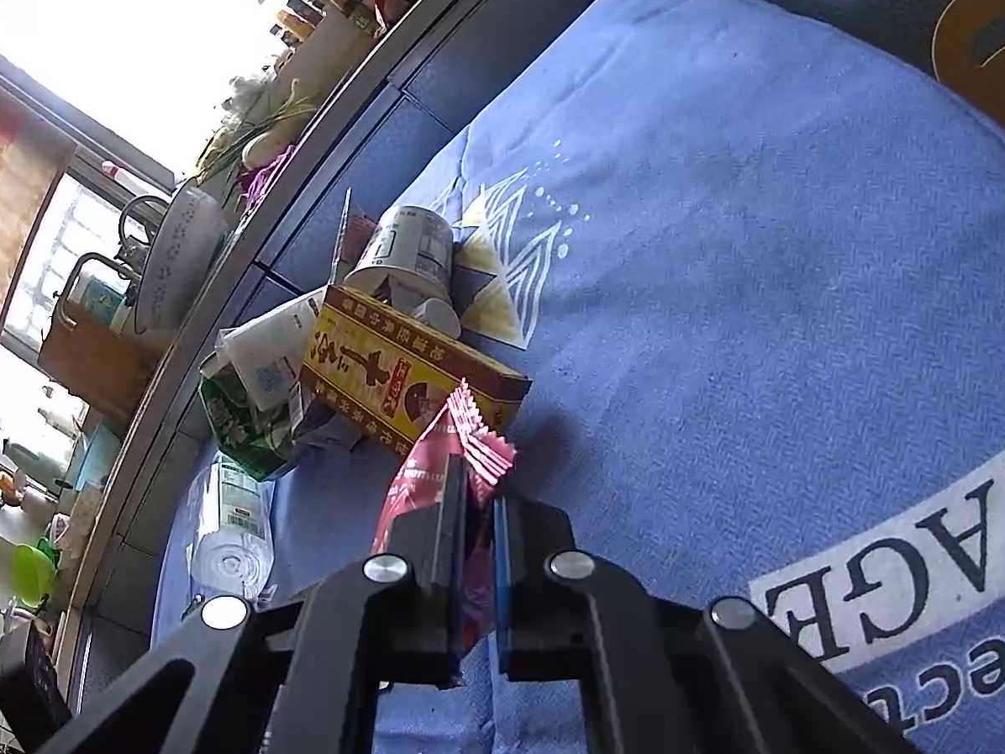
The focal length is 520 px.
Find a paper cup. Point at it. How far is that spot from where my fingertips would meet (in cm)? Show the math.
Where the fingertips would meet: at (484, 482), depth ≈ 12.9 cm
Paper cup: at (407, 250), depth ≈ 29.8 cm
Ahead = object depth − fingertip depth = 29.8 − 12.9 = 16.9 cm
Right of the fingertips ≈ -4.4 cm
Down from the fingertips ≈ -8.9 cm
Distance = √(ahead² + right² + down²) = √(16.9² + (-4.4)² + (-8.9)²) = 19.6 cm
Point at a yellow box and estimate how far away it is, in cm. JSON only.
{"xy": [375, 363], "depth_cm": 24.3}
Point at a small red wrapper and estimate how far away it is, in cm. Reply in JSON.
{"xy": [459, 432], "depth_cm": 13.1}
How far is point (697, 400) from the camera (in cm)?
16.5
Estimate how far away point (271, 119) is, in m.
1.105
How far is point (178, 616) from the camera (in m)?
0.526
